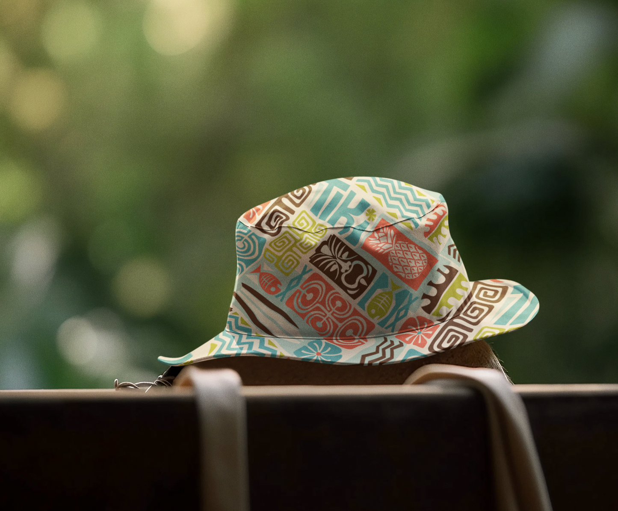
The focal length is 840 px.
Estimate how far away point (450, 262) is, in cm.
74.8
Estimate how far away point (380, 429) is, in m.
0.47
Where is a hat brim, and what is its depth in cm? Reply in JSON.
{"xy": [393, 347], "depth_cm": 68.4}
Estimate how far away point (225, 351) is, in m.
0.69
